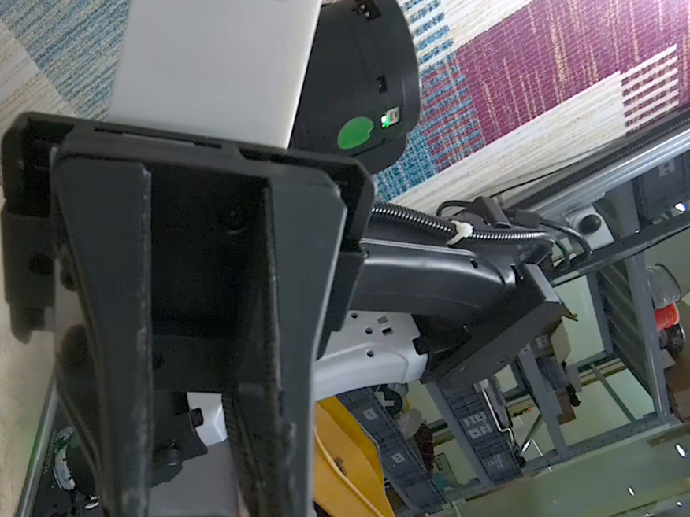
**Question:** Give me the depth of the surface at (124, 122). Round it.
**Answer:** 5 inches.

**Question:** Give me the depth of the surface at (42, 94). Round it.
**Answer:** 22 inches.

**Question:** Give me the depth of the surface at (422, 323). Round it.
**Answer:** 17 inches.

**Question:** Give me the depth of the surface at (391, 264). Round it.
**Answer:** 13 inches.

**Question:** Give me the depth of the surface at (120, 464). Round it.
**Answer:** 3 inches.

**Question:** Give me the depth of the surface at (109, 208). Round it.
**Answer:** 4 inches.

